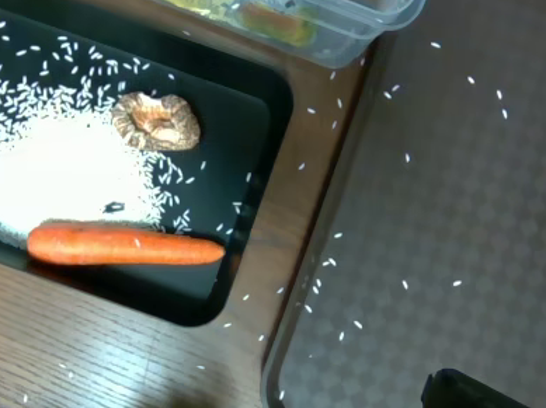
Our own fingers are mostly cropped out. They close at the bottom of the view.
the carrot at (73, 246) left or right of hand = left
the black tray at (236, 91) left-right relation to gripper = right
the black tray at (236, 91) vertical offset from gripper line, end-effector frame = 17 mm up
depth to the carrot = 319 mm
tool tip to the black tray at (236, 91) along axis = 290 mm
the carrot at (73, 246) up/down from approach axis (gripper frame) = 75 mm down
